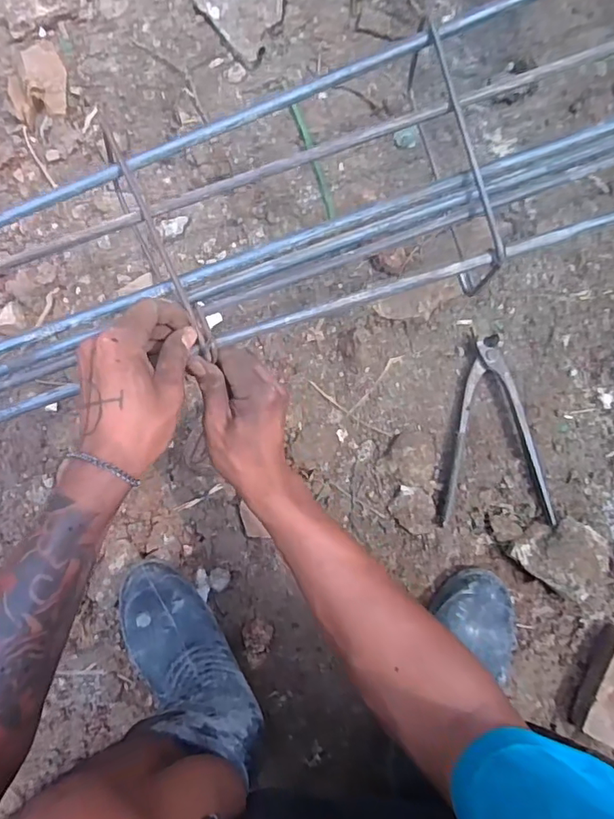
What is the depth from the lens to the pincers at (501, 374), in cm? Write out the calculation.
Opposite edges: (476, 340), (553, 527)
Real span across the view ≈ 22.3 cm
Span in the image = √((553 − 476)² + (527 − 340)²) = 202 px
Focal length ≈ 530 px
Depth = focal length × real span / span in the image = 530 × 22.3 / 202 = 58.5 cm
